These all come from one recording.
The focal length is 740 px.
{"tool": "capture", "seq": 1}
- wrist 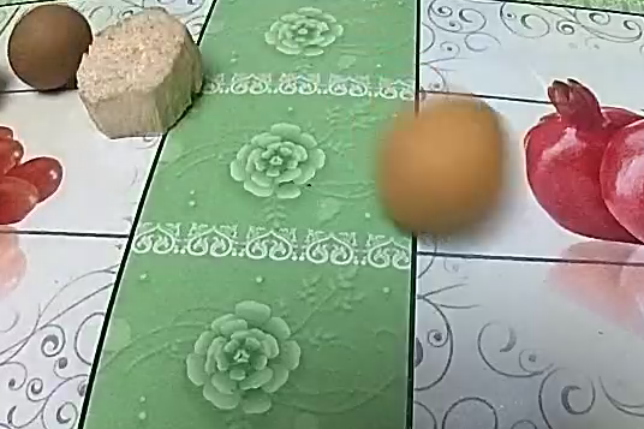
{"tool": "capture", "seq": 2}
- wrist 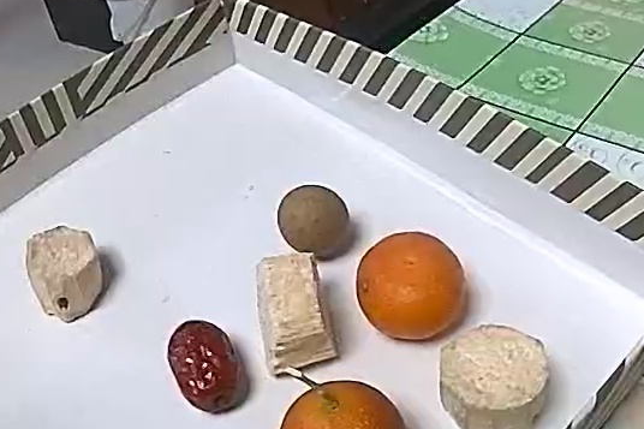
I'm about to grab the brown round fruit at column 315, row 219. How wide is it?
About 2.3 centimeters.
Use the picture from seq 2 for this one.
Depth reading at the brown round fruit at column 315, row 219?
Depth: 22.7 centimeters.
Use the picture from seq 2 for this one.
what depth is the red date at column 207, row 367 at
I'd estimate 20.0 centimeters.
